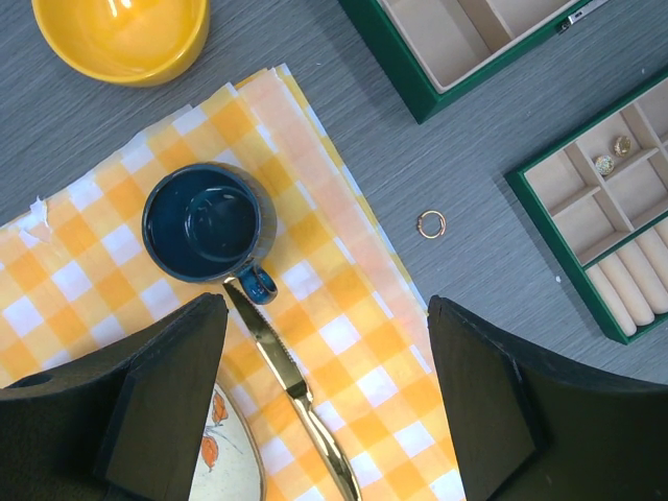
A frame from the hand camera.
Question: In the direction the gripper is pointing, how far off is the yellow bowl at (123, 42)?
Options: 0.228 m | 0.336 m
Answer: 0.228 m

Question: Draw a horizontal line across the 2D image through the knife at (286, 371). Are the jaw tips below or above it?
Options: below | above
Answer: above

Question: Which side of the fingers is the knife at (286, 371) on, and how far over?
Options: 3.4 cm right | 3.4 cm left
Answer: 3.4 cm left

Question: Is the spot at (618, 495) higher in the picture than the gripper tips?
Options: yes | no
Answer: no

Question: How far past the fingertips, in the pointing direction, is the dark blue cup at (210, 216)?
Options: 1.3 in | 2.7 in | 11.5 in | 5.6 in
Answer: 5.6 in

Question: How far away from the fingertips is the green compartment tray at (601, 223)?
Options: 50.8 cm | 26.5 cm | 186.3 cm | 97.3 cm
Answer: 26.5 cm

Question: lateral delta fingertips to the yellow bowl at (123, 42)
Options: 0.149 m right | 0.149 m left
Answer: 0.149 m left

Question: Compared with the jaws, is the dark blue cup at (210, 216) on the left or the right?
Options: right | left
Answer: left

